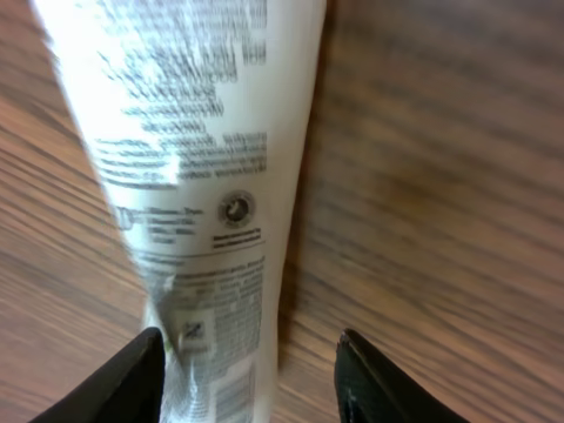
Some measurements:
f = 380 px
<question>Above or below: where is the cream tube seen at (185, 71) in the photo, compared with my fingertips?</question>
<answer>In the photo, the cream tube seen at (185, 71) is above the fingertips.</answer>
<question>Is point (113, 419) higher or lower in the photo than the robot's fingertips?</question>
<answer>In the photo, point (113, 419) appears lower than the robot's fingertips.</answer>
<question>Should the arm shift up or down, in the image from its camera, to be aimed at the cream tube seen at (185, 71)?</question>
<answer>Looks like up.</answer>
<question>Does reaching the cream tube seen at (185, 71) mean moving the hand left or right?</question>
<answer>Looks like left.</answer>
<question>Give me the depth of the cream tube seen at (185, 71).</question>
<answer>I'd estimate 7.4cm.</answer>
